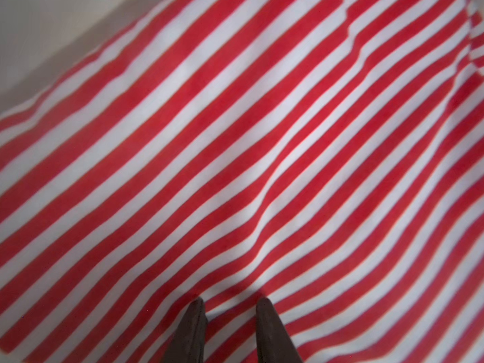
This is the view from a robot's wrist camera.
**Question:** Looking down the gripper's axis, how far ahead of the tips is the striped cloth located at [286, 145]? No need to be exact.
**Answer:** 0.02 m

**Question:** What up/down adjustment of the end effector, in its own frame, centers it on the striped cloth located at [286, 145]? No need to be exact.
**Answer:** up by 0.06 m

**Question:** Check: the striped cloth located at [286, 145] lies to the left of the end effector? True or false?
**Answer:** false

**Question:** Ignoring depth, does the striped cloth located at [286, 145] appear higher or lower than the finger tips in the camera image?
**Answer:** higher

